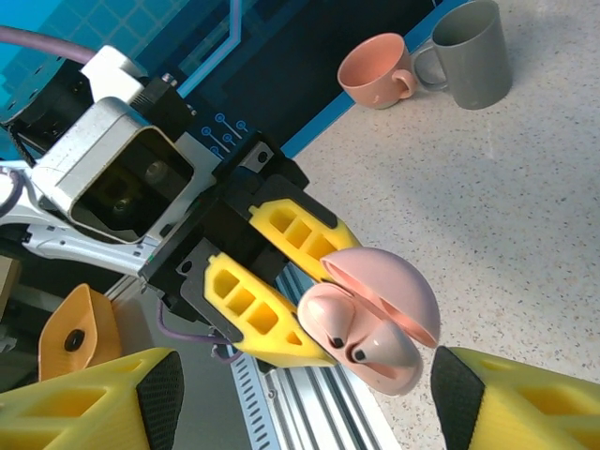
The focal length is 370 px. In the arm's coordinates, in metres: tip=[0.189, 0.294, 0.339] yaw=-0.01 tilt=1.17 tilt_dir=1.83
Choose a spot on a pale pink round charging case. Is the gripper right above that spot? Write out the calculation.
Pale pink round charging case: at (378, 290)
Going straight down, the gripper lands at: (372, 394)
Offset right in the picture ≈ 0.014 m
Offset up in the picture ≈ 0.025 m
Picture right, in the arm's axes = (cos(yaw), sin(yaw)) = (cos(-0.01), sin(-0.01)) = (1.000, -0.010)
Picture up, in the arm's axes = (-sin(yaw), cos(yaw)) = (0.010, 1.000)
Move = offset right * picture right + offset up * picture up = 0.014 * (1.000, -0.010) + 0.025 * (0.010, 1.000) = (0.014, 0.025) m
Target = tip + move = (0.189, 0.294) + (0.014, 0.025) = (0.203, 0.319) m
Length of the move = sqrt(0.014^2 + 0.025^2) = 0.029 m
Lined up (within 0.02 m)? 0.029 >= 0.02, so no
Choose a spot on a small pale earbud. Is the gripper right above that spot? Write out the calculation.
Small pale earbud: at (388, 346)
Going straight down, the gripper lands at: (372, 394)
Offset right in the picture ≈ 0.011 m
Offset up in the picture ≈ 0.011 m
Picture right, in the arm's axes = (cos(yaw), sin(yaw)) = (cos(-0.01), sin(-0.01)) = (1.000, -0.010)
Picture up, in the arm's axes = (-sin(yaw), cos(yaw)) = (0.010, 1.000)
Move = offset right * picture right + offset up * picture up = 0.011 * (1.000, -0.010) + 0.011 * (0.010, 1.000) = (0.011, 0.011) m
Target = tip + move = (0.189, 0.294) + (0.011, 0.011) = (0.200, 0.305) m
Length of the move = sqrt(0.011^2 + 0.011^2) = 0.016 m
Lined up (within 0.02 m)? 0.016 < 0.02, so yes
